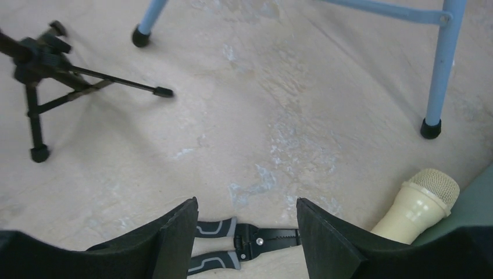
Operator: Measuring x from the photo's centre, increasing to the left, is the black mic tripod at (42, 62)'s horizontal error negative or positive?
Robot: Positive.
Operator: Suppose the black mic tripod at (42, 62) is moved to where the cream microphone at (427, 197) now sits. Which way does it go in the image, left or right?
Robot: Right.
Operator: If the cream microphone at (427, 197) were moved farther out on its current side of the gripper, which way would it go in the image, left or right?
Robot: Right.
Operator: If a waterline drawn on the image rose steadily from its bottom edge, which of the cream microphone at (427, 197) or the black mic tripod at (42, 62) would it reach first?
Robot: The cream microphone.
